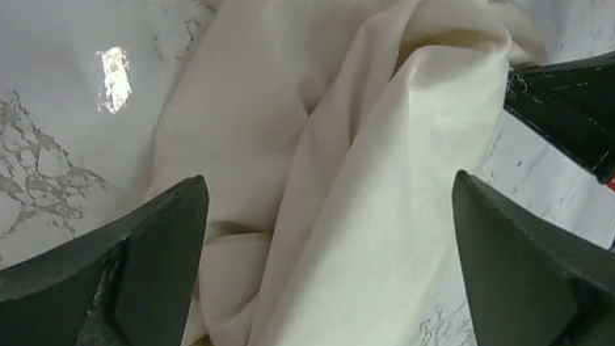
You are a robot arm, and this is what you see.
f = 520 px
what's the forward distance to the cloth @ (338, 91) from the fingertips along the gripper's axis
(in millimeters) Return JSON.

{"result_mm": 58}

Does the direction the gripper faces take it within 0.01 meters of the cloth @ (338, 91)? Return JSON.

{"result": false}

